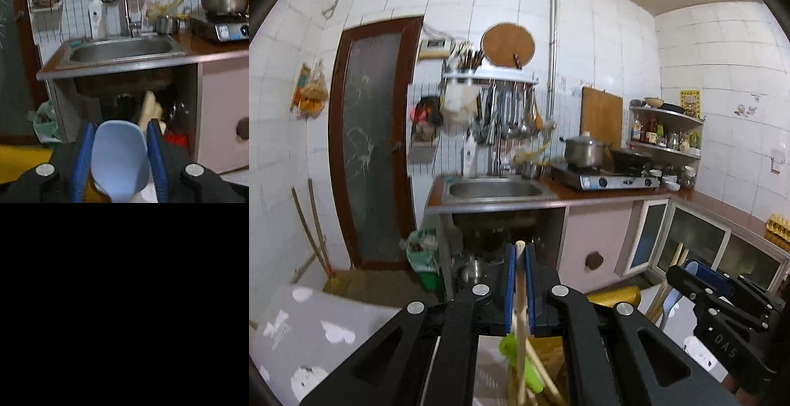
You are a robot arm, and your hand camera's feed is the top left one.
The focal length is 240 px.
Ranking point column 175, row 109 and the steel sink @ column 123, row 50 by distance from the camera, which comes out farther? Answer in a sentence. For point column 175, row 109 versus the steel sink @ column 123, row 50, the deeper object is point column 175, row 109.
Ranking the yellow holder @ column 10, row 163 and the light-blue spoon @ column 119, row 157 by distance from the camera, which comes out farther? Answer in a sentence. For the yellow holder @ column 10, row 163 versus the light-blue spoon @ column 119, row 157, the deeper object is the yellow holder.
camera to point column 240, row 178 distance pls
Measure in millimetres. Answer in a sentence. Relative to the camera, point column 240, row 178 sits at a depth of 303 mm.
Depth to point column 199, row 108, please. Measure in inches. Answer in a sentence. From where the picture was taken, point column 199, row 108 is about 37.6 in away.
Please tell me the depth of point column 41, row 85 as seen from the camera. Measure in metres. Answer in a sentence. Point column 41, row 85 lies at roughly 1.467 m from the camera.
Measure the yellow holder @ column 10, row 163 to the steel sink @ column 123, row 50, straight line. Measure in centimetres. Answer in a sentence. The straight-line distance between the yellow holder @ column 10, row 163 and the steel sink @ column 123, row 50 is 92.0 cm.
